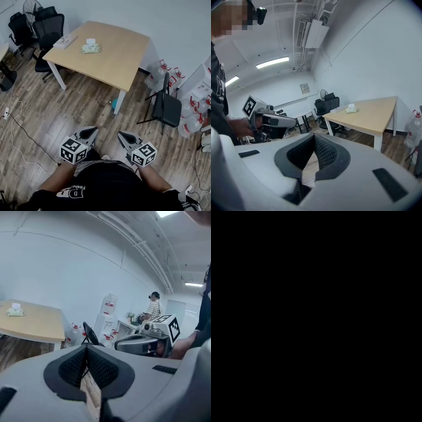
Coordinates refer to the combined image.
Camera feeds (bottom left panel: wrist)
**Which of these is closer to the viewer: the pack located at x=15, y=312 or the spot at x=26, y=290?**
Between the spot at x=26, y=290 and the pack located at x=15, y=312, the nearer to the camera turns out to be the pack located at x=15, y=312.

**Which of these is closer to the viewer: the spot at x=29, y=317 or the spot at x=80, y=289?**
Between the spot at x=80, y=289 and the spot at x=29, y=317, the nearer to the camera turns out to be the spot at x=29, y=317.

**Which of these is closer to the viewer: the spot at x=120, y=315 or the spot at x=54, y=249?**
Between the spot at x=54, y=249 and the spot at x=120, y=315, the nearer to the camera turns out to be the spot at x=54, y=249.

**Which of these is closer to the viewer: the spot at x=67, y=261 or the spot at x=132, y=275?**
Between the spot at x=132, y=275 and the spot at x=67, y=261, the nearer to the camera turns out to be the spot at x=67, y=261.

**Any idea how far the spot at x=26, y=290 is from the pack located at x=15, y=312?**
The spot at x=26, y=290 and the pack located at x=15, y=312 are 82 cm apart.

